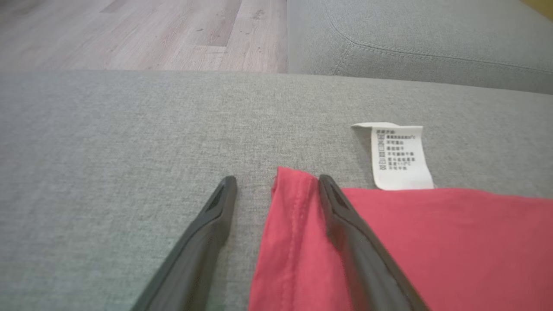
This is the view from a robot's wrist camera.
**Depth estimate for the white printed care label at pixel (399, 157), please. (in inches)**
Somewhere near 4.4 in.

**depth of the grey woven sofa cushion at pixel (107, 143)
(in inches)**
About 4.5 in from the camera.

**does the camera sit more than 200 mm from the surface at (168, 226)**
no

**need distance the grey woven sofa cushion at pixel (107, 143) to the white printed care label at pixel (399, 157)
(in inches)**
6.3 in

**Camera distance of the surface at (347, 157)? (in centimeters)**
Depth: 11.6 cm.

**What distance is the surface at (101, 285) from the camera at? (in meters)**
It's 0.073 m away.

